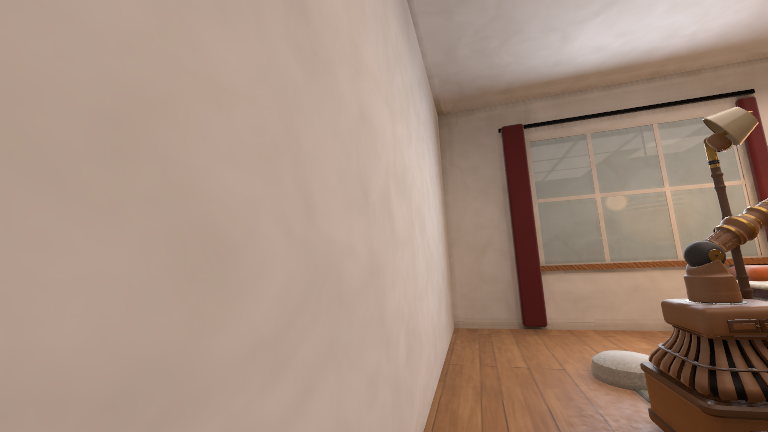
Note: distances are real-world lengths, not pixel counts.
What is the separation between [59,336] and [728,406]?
206.5 cm

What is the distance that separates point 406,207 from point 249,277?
55.29 inches

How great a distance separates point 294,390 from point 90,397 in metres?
0.383

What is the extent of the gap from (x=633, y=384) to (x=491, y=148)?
3.258 metres

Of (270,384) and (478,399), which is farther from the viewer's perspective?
(478,399)

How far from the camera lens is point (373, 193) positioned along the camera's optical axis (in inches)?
49.43

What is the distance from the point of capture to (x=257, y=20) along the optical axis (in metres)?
0.615

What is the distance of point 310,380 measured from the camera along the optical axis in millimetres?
685

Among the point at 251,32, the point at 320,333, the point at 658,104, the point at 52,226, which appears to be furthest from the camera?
the point at 658,104

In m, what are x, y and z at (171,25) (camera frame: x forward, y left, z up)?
(0.427, 0.297, 0.267)

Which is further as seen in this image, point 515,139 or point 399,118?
point 515,139

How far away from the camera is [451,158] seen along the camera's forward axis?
185.44 inches

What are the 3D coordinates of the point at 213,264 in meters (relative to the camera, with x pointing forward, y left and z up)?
(0.459, 0.257, -0.073)

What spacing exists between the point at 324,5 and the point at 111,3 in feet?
2.385

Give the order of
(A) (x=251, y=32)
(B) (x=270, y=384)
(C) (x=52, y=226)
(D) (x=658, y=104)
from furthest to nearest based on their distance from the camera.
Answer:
(D) (x=658, y=104) → (A) (x=251, y=32) → (B) (x=270, y=384) → (C) (x=52, y=226)

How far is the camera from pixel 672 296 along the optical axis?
3.715 metres

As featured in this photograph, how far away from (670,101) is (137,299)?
565.2 centimetres

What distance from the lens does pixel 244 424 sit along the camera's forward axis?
0.490 metres

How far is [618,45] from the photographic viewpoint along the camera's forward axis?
11.171ft

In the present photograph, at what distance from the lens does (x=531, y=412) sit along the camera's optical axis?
193.2 cm

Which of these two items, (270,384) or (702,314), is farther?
(702,314)

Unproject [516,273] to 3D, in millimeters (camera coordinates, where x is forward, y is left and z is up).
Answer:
(4241, -1844, -800)

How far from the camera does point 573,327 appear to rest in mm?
3954
